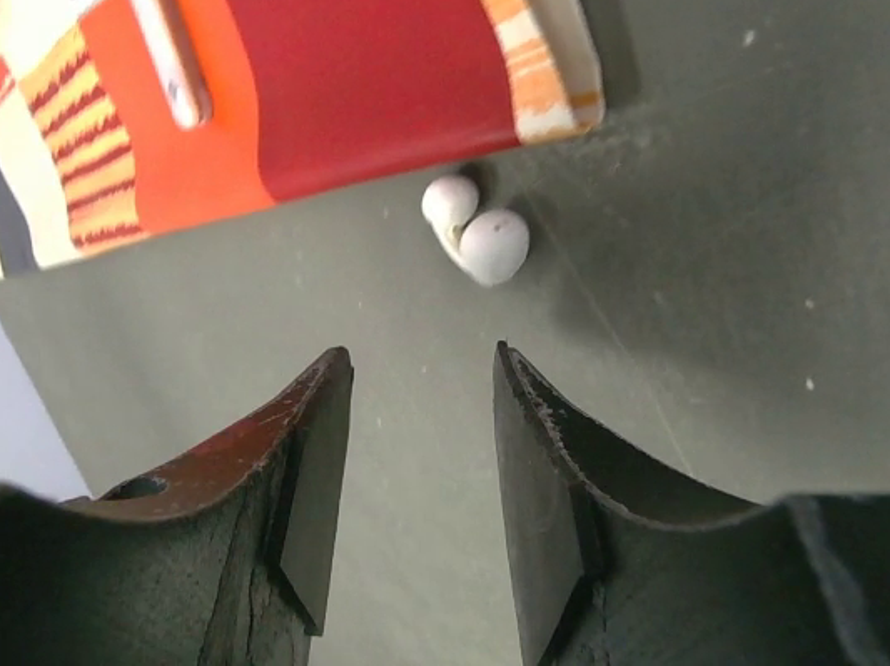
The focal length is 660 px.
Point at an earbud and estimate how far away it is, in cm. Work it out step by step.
Pixel: (485, 244)
Endpoints: (424, 194), (520, 266)
Size in the image = √((520 - 424)² + (266 - 194)²) = 120 px
Real size ≈ 2.8 cm
Depth = focal length · real size / size in the image = 660 · 2.8 / 120 = 15.4 cm
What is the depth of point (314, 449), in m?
0.098
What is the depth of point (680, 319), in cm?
13.4
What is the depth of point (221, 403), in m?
0.306
